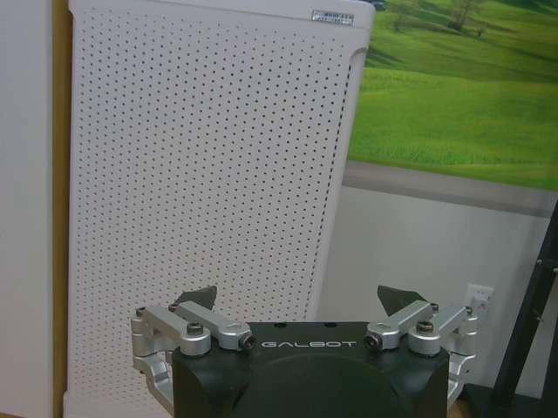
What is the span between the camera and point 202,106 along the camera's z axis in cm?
62.9

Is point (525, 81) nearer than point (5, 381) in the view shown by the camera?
No

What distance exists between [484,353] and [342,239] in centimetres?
63.3

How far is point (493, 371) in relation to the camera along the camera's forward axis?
1178mm

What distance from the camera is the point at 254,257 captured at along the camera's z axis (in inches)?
26.82

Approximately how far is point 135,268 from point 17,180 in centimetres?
29.3

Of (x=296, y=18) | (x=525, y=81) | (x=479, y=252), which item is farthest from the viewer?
(x=479, y=252)

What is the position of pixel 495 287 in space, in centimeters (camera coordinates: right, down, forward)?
(70.8, 24.7, 112.0)

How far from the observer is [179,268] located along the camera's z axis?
2.308ft

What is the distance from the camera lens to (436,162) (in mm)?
1060

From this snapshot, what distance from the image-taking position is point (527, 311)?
3.296ft

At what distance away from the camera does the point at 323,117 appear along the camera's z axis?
61.2cm

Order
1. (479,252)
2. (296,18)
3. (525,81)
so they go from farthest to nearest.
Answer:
(479,252) → (525,81) → (296,18)

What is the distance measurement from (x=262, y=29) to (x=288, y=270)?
444mm

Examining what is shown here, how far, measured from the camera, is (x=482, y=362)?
1.172 metres

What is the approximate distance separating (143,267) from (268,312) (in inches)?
10.84

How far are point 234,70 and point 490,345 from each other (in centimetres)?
120.2

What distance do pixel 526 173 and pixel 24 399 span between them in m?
1.485

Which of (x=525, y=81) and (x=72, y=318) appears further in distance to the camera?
(x=525, y=81)

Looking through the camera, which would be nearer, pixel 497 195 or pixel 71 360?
pixel 71 360

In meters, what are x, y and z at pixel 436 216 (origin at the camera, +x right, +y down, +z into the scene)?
(0.499, 0.011, 1.095)

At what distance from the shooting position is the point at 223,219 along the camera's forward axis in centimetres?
67.1

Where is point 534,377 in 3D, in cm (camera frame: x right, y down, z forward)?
(87.1, 56.8, 116.9)
